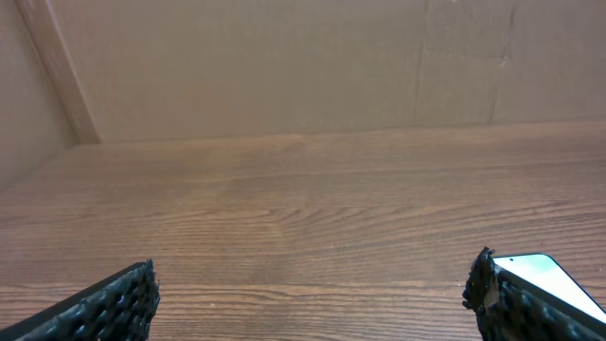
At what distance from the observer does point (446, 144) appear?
0.532m

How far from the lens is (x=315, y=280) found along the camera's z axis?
0.999 feet

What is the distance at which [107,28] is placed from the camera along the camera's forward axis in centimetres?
55.7

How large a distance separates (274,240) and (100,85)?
0.509 metres

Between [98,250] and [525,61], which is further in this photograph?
[525,61]

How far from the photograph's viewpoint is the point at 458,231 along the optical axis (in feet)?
1.137

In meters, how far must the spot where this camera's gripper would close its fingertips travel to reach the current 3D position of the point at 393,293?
0.222

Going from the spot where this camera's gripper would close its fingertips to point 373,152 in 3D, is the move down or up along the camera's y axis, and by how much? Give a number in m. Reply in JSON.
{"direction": "up", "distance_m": 0.066}

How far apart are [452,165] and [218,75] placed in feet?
1.447

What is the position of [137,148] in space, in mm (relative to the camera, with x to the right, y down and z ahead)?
(-341, -47, 627)

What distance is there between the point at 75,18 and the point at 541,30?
0.820 m

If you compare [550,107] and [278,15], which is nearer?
[278,15]

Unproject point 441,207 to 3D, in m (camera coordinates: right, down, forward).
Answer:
(0.173, 0.046, 0.386)

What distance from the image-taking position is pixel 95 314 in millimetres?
67

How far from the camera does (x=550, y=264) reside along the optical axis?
11.22 inches

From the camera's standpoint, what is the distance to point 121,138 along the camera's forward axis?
2.152 ft

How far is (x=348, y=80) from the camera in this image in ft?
1.880

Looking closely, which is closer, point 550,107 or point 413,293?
point 413,293

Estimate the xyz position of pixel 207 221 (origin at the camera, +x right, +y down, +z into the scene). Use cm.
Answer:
(-12.6, 6.6, 40.2)

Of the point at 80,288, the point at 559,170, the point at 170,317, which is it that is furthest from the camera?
the point at 559,170

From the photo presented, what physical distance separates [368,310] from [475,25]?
1.656 feet

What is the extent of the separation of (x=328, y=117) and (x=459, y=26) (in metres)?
0.275

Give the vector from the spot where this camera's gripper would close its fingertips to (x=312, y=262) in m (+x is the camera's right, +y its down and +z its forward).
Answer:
(0.010, 0.063, 0.230)

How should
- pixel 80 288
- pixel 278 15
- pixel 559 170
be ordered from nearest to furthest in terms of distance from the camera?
1. pixel 80 288
2. pixel 559 170
3. pixel 278 15

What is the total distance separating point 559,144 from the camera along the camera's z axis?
499mm

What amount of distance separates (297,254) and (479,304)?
0.856ft

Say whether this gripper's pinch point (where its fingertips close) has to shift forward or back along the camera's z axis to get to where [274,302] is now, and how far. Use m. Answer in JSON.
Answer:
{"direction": "forward", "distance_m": 0.191}
